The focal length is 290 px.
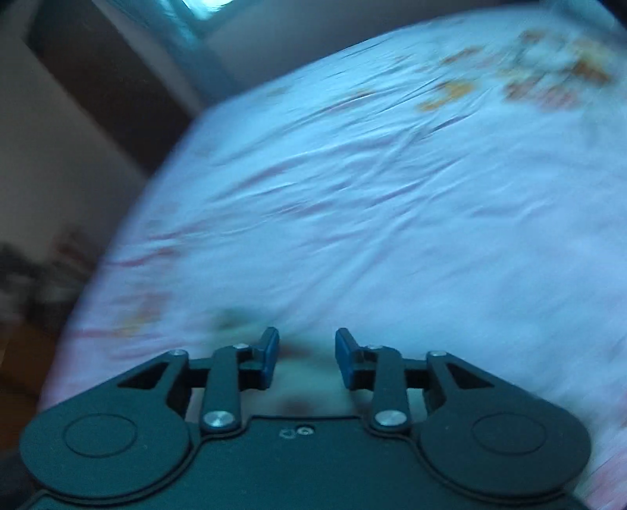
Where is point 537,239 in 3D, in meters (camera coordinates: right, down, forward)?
(0.186, -0.021, 0.179)

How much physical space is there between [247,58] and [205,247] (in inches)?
55.26

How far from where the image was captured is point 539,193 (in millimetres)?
194

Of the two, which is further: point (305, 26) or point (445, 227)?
point (305, 26)

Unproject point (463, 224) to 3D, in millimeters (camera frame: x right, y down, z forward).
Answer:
(138, -37, 229)

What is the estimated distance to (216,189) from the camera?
0.564m

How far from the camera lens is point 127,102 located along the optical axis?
1.598 metres

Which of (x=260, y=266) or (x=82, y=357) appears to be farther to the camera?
(x=82, y=357)

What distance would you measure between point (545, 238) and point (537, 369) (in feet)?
0.349

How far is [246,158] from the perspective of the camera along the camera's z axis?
0.571 metres

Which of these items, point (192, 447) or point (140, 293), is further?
point (140, 293)

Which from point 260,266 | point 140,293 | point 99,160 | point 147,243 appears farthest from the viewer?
point 99,160

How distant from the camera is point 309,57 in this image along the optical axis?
1.220 m

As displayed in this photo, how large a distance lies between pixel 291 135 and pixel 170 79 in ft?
5.166

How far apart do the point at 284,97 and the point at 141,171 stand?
6.731ft

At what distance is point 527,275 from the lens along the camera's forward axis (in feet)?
0.564

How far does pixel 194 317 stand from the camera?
361mm

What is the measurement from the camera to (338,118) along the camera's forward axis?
45.7cm

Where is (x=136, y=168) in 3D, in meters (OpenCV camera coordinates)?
(-1.504, -0.851, 2.137)

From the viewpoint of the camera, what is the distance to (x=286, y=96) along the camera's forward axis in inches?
29.17

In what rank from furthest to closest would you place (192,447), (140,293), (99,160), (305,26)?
1. (99,160)
2. (305,26)
3. (140,293)
4. (192,447)

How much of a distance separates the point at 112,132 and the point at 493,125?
2.611m

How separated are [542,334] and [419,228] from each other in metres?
0.146
